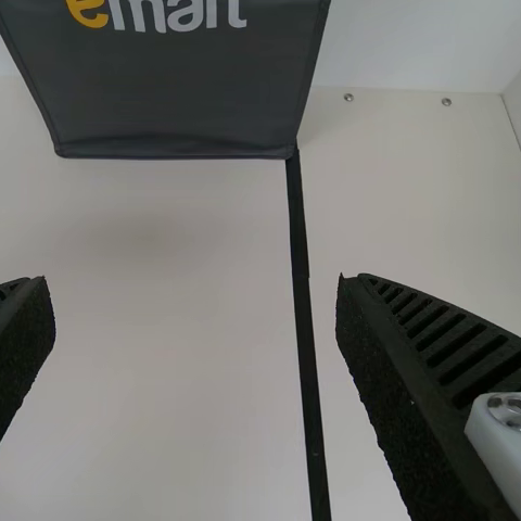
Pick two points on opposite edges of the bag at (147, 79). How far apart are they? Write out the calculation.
Physical size ≈ 29.0 cm
Opposite edges: (24, 79), (310, 79)
Size in pixels = 310 − 24 = 286 px
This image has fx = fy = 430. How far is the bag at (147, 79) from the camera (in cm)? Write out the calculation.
Distance = focal length × physical size / size in pixels = 430 × 29.0 / 286 = 43.6 cm
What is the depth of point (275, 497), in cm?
38.1
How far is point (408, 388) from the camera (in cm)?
7.5
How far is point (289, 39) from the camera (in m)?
0.386
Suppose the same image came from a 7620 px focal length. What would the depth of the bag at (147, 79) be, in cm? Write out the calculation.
Distance = focal length × physical size / size in pixels = 7620 × 29.0 / 286 = 772.7 cm
